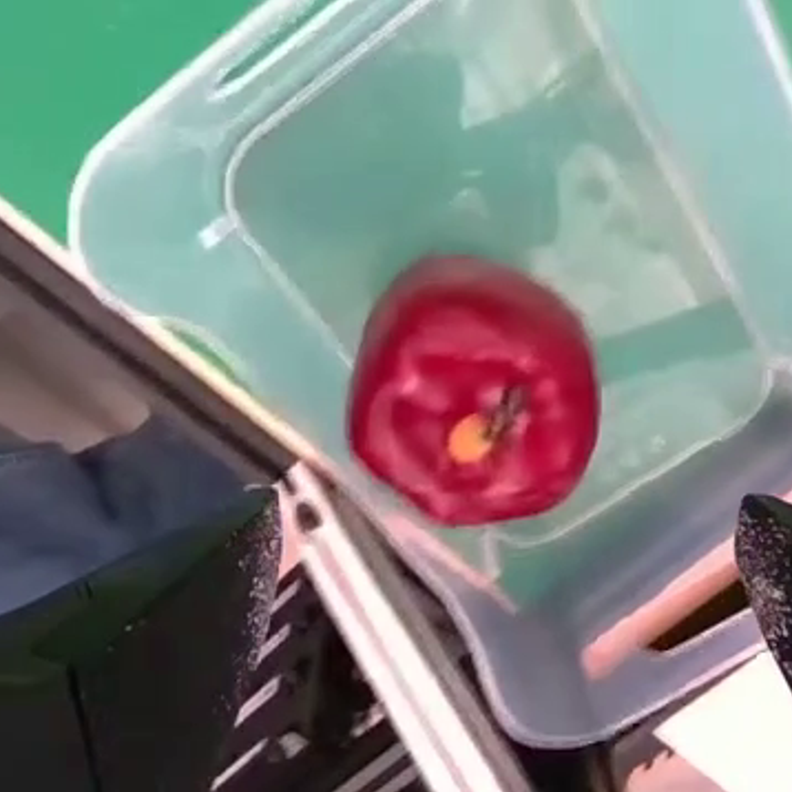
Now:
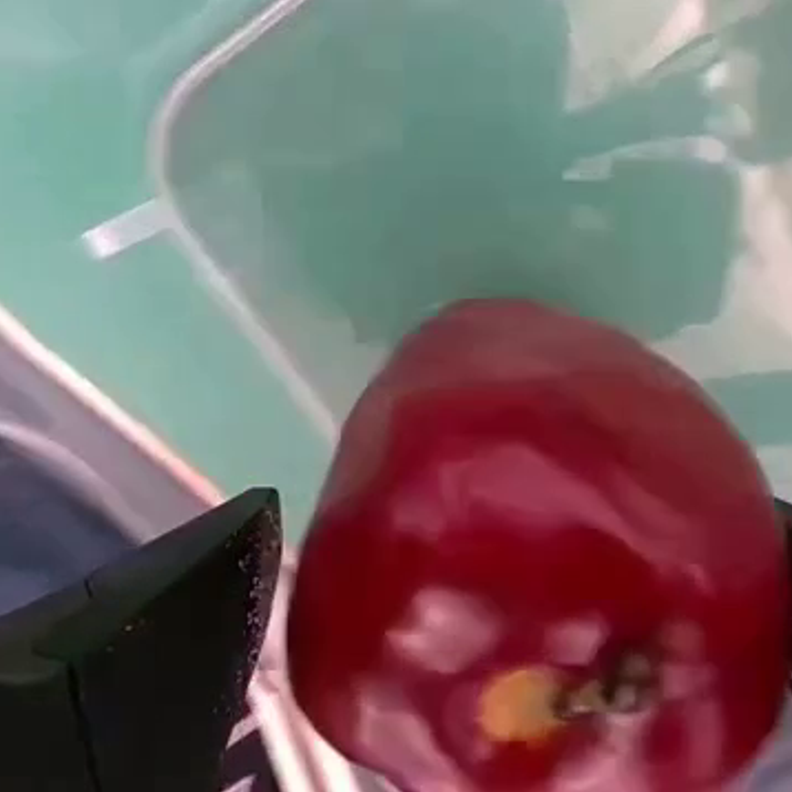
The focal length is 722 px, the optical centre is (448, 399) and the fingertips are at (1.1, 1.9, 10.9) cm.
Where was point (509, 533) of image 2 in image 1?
[453, 346]
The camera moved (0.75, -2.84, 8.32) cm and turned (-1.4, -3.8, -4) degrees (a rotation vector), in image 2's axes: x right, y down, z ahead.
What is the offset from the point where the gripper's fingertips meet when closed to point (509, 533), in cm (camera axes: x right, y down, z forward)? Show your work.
Match in image 1: (453, 346)
Lens distortion: small
Corrected for the turn = (453, 346) rotated by (1.4, 3.8, 4) degrees = (505, 330)
Disparity in y = 330 − 533 = -203 px
Pixels from centre = 330 − 399 = -69 px
Depth = (focal length × move down − pixels from centre × move ahead) ÷ disparity = (722 × (-2.84) − (-69) × 8.32) ÷ (-203) = (-2050.48 − (-574.08)) ÷ (-203) = -1476.4 ÷ (-203) = 7.3 cm
Right of the camera = (x − centre x) × depth ÷ focal length = (509 − 448) × 7.3 ÷ 722 = 0.6 cm
Down from the camera = (y − centre y) × depth ÷ focal length = (533 − 399) × 7.3 ÷ 722 = 1.4 cm
From the fingertips = (right, down, depth) − fingertips = (0.6, 1.4, 7.3) − (1.1, 1.9, 10.9) = (-0.5, -0.5, -3.6) cm
Between the fingers? maybe
